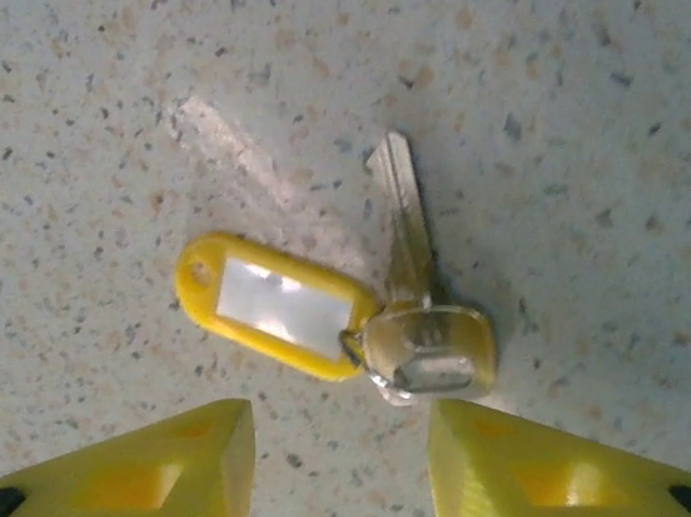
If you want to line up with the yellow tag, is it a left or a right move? Left
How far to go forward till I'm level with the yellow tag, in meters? About 0.034 m
